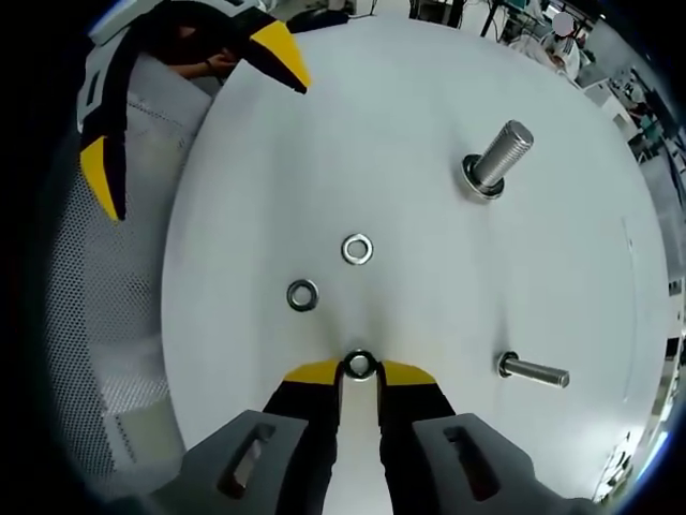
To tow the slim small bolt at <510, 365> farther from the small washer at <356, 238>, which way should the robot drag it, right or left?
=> right
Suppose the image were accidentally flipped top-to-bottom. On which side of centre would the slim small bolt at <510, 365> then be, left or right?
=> right
